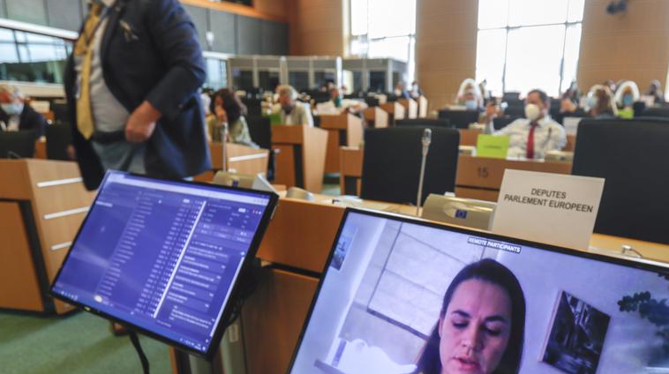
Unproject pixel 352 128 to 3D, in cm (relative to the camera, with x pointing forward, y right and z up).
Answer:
(630, 33, 82)

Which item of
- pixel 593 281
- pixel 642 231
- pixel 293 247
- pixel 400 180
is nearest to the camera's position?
pixel 593 281

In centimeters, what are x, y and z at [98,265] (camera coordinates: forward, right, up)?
(115, -55, -20)

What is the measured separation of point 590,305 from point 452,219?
414 millimetres

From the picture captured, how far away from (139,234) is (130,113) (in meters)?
0.78

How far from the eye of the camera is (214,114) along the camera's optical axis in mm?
4446

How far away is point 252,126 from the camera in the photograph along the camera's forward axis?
4.67 meters

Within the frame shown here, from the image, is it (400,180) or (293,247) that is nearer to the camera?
(293,247)

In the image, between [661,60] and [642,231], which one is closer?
[642,231]

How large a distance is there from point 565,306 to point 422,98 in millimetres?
9976

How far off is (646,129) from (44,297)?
308 cm

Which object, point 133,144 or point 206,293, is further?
point 133,144

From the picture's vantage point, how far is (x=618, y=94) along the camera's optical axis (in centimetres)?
656

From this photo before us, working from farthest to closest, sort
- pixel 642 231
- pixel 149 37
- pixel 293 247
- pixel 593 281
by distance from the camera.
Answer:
pixel 149 37, pixel 642 231, pixel 293 247, pixel 593 281

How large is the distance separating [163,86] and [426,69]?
40.2 ft

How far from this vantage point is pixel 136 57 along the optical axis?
1712 millimetres

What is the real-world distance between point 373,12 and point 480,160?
13169 millimetres

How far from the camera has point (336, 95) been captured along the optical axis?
8.88 meters

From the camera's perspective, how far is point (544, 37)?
10.6 m

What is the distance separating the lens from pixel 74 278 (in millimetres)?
1185

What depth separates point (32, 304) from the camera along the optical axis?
264 centimetres

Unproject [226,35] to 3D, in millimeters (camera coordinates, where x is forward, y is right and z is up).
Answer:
(14902, -3154, 4682)

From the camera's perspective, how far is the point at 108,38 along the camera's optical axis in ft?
5.63
